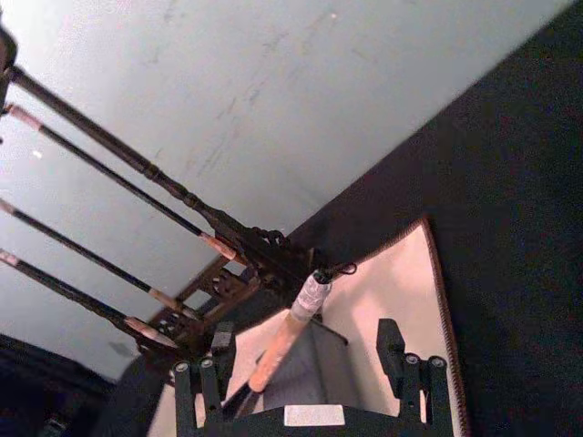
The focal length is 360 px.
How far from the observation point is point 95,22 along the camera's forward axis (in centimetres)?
38.9

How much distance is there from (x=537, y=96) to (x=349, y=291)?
22.3 centimetres

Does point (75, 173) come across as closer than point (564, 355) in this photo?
No

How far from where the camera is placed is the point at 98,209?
582 mm

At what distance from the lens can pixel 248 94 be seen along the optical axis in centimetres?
41.9

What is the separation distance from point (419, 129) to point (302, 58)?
15.2cm

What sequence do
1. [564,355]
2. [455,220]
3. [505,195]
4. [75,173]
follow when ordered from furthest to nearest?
[75,173]
[455,220]
[505,195]
[564,355]

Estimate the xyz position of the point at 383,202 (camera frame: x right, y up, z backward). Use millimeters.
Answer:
(100, 17, -379)

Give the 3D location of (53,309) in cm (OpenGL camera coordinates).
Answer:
(-54.2, -20.9, -81.5)

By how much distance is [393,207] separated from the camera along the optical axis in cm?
36.0

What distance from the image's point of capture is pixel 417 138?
39.7 cm

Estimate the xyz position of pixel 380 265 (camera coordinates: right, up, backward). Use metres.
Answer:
(0.080, -0.041, -0.317)

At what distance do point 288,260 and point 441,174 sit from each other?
0.547 ft

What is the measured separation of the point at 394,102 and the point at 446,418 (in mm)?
353

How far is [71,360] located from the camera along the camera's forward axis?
3.205ft

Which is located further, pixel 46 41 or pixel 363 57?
pixel 46 41

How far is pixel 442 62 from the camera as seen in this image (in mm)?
366

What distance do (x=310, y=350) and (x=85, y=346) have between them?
88.9cm

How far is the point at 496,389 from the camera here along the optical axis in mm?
185

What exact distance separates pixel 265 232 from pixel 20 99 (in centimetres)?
38.1

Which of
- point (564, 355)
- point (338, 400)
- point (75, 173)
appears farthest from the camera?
point (75, 173)

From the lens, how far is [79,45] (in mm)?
408

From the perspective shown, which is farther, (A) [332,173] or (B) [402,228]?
(A) [332,173]
